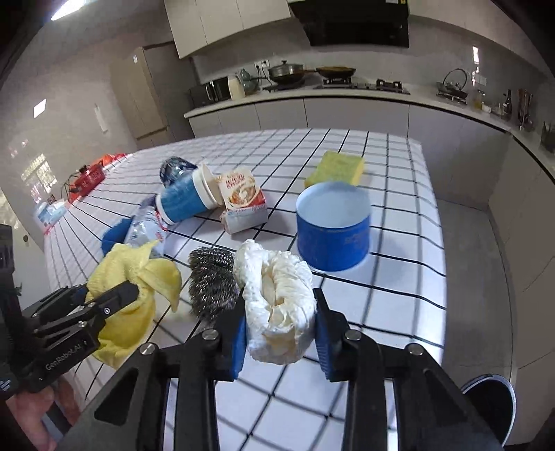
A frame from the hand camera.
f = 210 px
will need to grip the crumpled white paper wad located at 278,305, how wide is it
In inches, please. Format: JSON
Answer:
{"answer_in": 1.4}
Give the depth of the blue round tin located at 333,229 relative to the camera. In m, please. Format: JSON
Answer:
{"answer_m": 0.163}
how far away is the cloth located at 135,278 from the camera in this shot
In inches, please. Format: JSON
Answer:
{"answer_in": 5.6}
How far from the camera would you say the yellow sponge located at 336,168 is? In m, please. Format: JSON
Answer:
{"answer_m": 0.274}
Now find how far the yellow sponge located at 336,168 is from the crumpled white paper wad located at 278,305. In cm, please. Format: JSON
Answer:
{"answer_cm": 23.2}
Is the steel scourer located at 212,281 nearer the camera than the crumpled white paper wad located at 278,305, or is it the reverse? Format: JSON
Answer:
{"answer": "crumpled white paper wad"}
